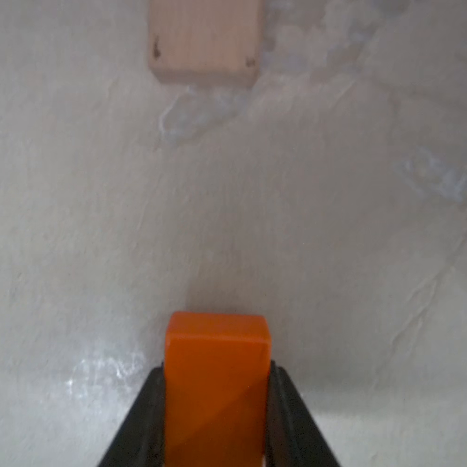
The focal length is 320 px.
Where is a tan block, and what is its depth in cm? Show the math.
Location: (204, 9)
Endpoints: (148, 8), (263, 11)
Span in the image = √((263 − 148)² + (11 − 8)²) = 115 px
Physical span ≈ 3.0 cm
Distance = focal length × physical span ÷ span in the image = 320 × 3.0 ÷ 115 = 8.3 cm
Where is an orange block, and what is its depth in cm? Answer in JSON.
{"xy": [216, 402], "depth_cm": 8.5}
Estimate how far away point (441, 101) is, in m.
0.10
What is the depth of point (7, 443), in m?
0.11
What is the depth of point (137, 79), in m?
0.10
